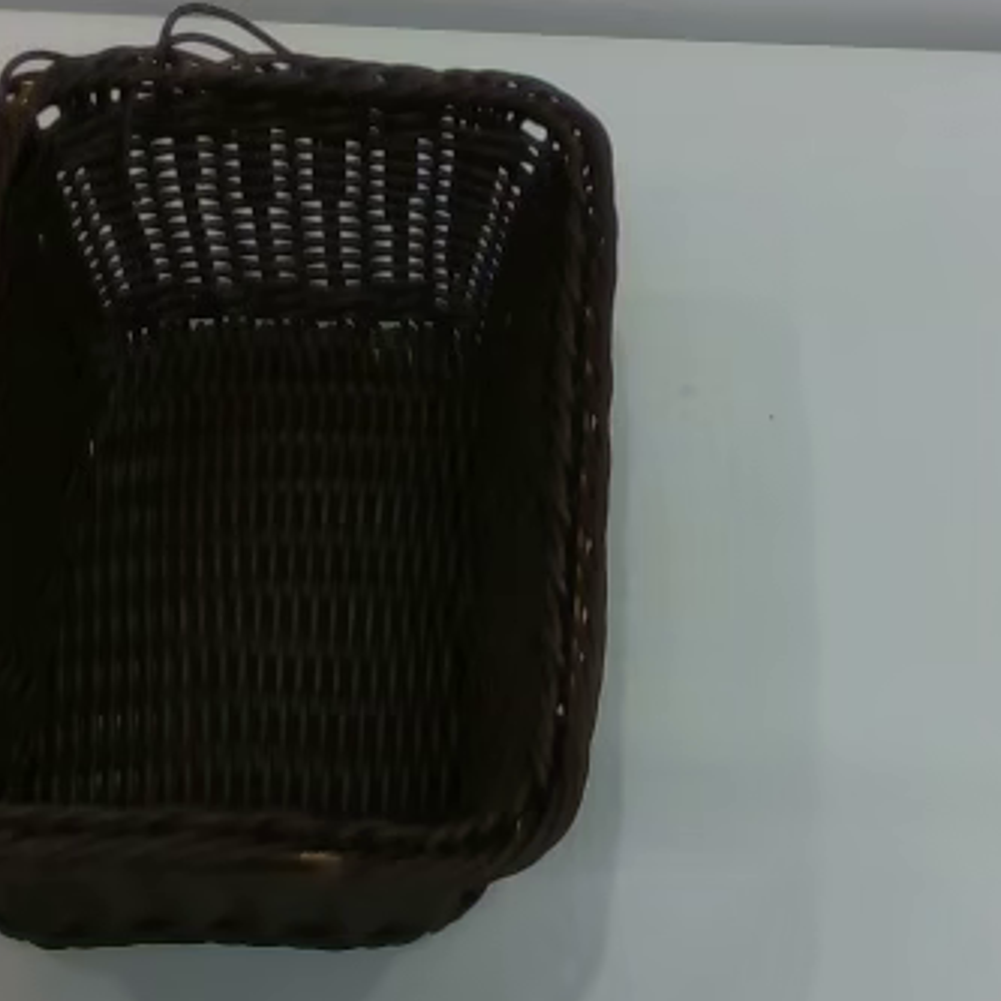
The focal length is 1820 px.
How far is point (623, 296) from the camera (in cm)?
65.3
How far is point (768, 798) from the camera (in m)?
0.540
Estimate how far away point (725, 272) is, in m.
0.659
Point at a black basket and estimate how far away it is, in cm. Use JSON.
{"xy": [229, 521], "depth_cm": 58.4}
